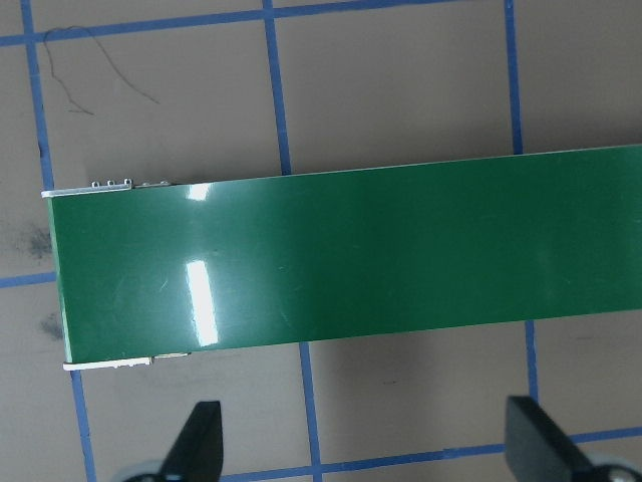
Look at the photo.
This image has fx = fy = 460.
Input: depth from camera for the surface at (46, 330)
Output: 48.2 centimetres
Input: The surface at (364, 179) vs the surface at (345, 160): is the first one farther from the camera? Reply YES or NO.
Output: NO
Input: Work out how far the surface at (65, 44) is from the camera's viewpoint.
Output: 46.3 centimetres
Input: Estimate how far the surface at (46, 330) lies from the surface at (364, 179) in the physical scene.
Output: 36.5 centimetres
Input: Estimate how far the surface at (425, 66) lies from the surface at (65, 44) in the physical scene.
Output: 36.4 centimetres
Input: Depth estimate for the surface at (158, 410), please.
Output: 49.0 centimetres
Input: Camera-to-surface at (63, 447) range?
Output: 49.1 centimetres
Input: Could you check if the surface at (425, 66) is closer to the camera than 30 centimetres? Reply YES or NO.
Output: NO
